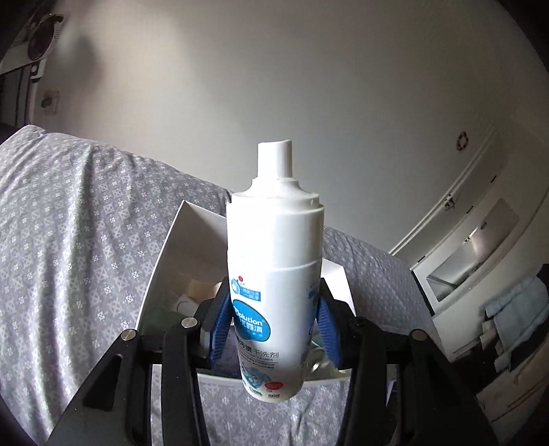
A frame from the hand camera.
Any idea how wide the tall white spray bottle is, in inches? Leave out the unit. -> 1.7
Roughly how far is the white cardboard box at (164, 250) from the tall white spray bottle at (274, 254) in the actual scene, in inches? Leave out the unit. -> 6.8
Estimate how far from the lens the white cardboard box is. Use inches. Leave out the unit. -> 8.2
